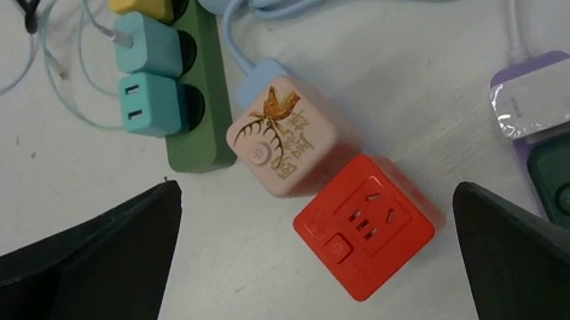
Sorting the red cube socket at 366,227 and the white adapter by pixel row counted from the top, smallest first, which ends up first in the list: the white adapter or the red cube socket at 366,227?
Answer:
the white adapter
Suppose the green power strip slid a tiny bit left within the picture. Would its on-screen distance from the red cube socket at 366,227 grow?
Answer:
yes
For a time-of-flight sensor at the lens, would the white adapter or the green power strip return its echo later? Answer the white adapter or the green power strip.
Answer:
the green power strip
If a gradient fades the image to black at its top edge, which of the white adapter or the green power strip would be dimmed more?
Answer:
the white adapter
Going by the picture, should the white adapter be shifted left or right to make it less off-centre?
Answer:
left
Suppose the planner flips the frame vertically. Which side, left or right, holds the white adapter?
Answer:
right
